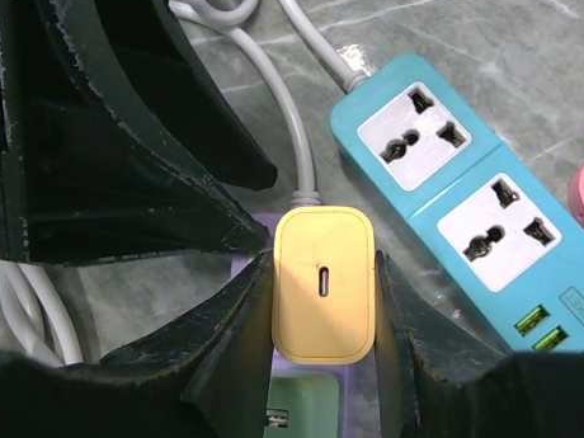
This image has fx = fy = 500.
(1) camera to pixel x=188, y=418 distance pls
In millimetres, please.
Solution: 73 millimetres.
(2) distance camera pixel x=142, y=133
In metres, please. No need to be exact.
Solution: 0.14 metres.
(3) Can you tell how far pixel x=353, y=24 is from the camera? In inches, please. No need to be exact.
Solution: 9 inches.
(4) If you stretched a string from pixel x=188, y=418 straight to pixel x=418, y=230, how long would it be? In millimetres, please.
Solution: 132 millimetres.
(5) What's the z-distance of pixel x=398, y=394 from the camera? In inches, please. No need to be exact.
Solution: 3 inches.
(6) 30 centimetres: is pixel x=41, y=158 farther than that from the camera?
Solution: No.
